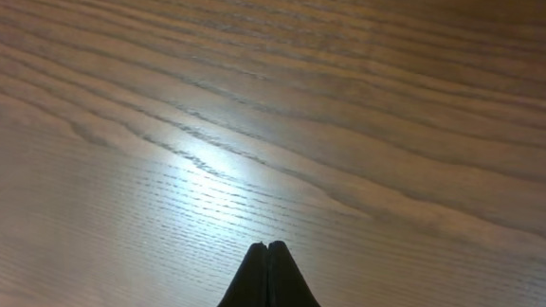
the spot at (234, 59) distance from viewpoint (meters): 0.172
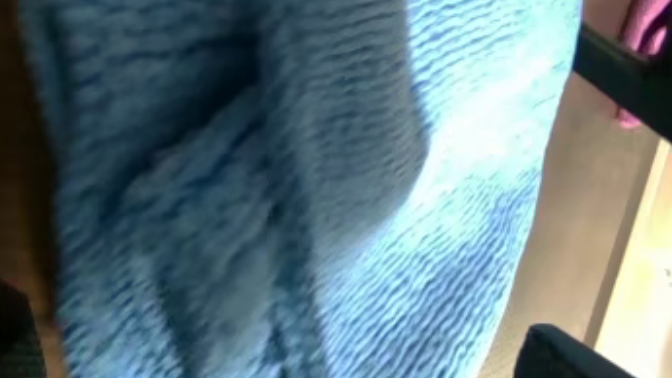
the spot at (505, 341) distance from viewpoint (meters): 0.476
